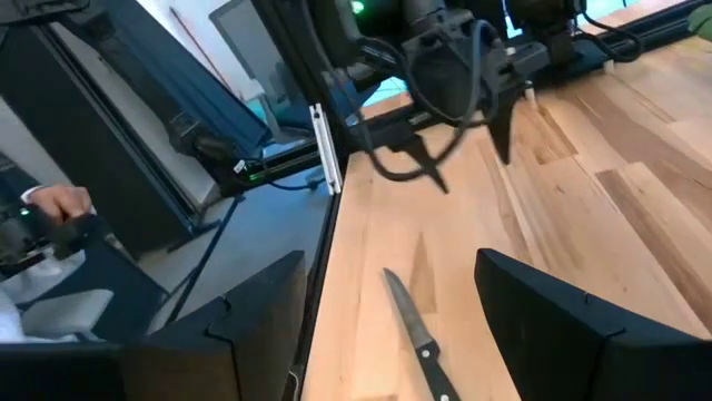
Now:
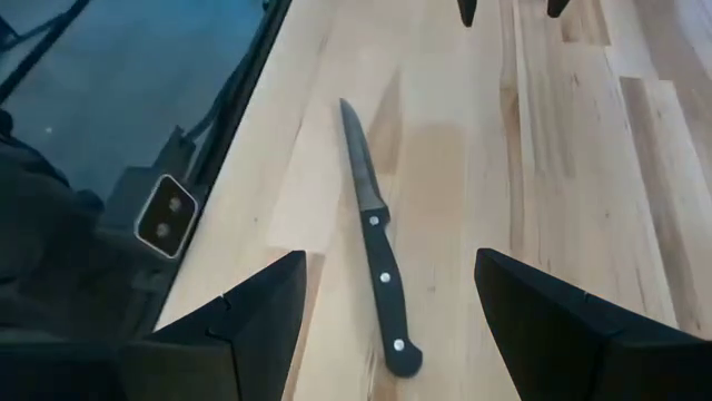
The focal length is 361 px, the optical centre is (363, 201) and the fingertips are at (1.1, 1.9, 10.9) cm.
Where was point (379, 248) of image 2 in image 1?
[435, 375]
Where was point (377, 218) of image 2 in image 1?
[428, 351]
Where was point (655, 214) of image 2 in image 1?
[673, 276]
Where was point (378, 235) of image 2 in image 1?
[432, 365]
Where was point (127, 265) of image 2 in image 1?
out of view
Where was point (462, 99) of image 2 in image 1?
[473, 236]
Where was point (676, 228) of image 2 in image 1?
[700, 284]
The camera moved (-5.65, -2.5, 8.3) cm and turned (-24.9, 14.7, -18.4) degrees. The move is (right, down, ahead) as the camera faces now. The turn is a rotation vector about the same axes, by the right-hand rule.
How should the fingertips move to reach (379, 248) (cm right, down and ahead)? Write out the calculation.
In image 1: (435, 375)
Lens distortion: small
Corrected for the turn = (435, 375) rotated by (24.9, -14.7, 18.4) degrees = (310, 206)
Shift in x = 310 - 379 = -69 px
Pixels from centre = 310 - 363 = -53 px
Depth = (focal length * move right - pixels from centre * move ahead) / shift = (361 * (-5.65) - (-53) * 8.3) / (-69) = (-2039.65 - (-439.9)) / (-69) = -1599.75 / (-69) = 23.2 cm
Right of the camera = (x - centre x) * depth / focal length = (379 - 363) * 23.2 / 361 = 1.0 cm
Down from the camera = (y - centre y) * depth / focal length = (248 - 201) * 23.2 / 361 = 3.0 cm
From the fingertips = (right, down, depth) - fingertips = (1.0, 3.0, 23.2) - (1.1, 1.9, 10.9) = (-0.1, 1.1, 12.3) cm
Between the fingers? no
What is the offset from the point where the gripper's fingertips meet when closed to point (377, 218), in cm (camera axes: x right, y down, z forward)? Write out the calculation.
In image 1: (428, 351)
Lens distortion: small
Corrected for the turn = (428, 351) rotated by (24.9, -14.7, 18.4) degrees = (311, 185)
Shift in x = 311 - 377 = -66 px
Pixels from centre = 311 - 363 = -52 px
Depth = (focal length * move right - pixels from centre * move ahead) / shift = (361 * (-5.65) - (-52) * 8.3) / (-66) = (-2039.65 - (-431.6)) / (-66) = -1608.05 / (-66) = 24.4 cm
Right of the camera = (x - centre x) * depth / focal length = (377 - 363) * 24.4 / 361 = 0.9 cm
Down from the camera = (y - centre y) * depth / focal length = (218 - 201) * 24.4 / 361 = 1.1 cm
From the fingertips = (right, down, depth) - fingertips = (0.9, 1.1, 24.4) - (1.1, 1.9, 10.9) = (-0.2, -0.8, 13.5) cm
Between the fingers? no
